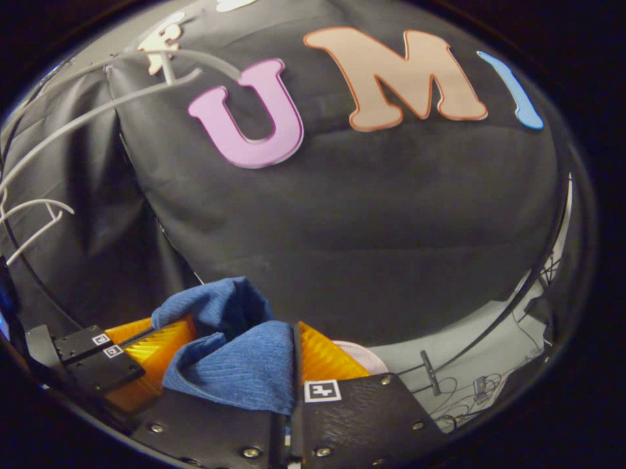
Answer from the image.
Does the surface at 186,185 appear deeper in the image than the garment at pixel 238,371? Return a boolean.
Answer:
True
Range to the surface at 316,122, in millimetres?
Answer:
~405 mm
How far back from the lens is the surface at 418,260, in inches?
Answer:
~21.4 in
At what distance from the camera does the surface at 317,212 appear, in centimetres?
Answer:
~53.2 cm
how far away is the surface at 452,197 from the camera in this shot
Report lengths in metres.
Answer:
~0.427 m
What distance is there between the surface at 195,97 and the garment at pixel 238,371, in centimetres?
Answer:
~65.1 cm
